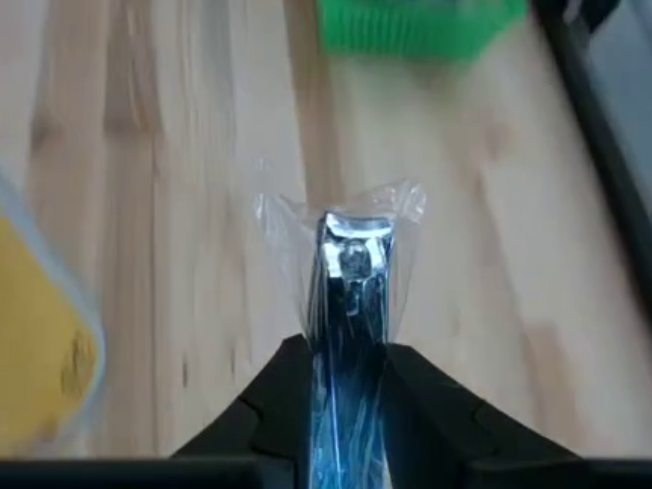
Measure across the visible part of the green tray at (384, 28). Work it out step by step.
Actual span: about 13.4 cm
Edges: (321, 29), (502, 29)
Span in pixels = 502 - 321 = 181 px
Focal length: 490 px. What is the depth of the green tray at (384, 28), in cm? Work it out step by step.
Depth = focal length * actual span / span in pixels = 490 * 13.4 / 181 = 36.3 cm
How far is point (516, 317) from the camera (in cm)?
31.9
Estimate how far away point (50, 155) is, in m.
0.308
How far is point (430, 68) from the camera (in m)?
0.391
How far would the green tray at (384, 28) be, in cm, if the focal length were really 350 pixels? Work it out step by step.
Depth = focal length * actual span / span in pixels = 350 * 13.4 / 181 = 25.9 cm
